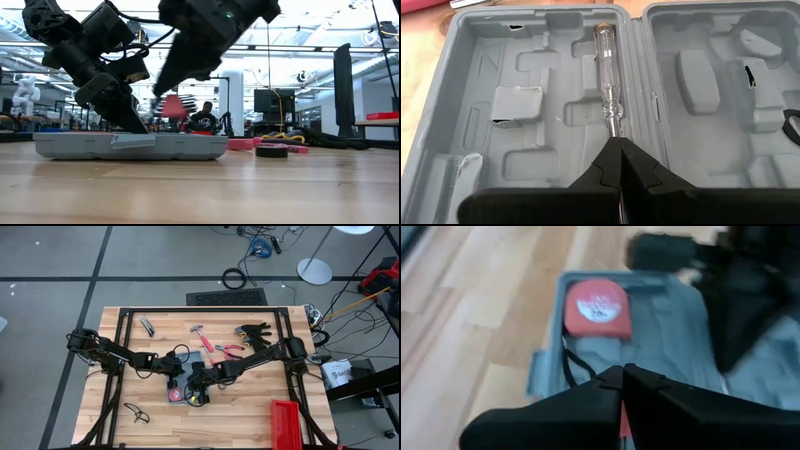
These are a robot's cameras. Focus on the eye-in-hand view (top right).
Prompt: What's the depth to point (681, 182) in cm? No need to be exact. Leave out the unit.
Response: 6

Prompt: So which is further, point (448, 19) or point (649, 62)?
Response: point (448, 19)

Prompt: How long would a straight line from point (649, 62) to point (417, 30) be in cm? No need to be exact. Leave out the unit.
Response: 18

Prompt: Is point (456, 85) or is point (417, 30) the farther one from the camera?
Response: point (417, 30)

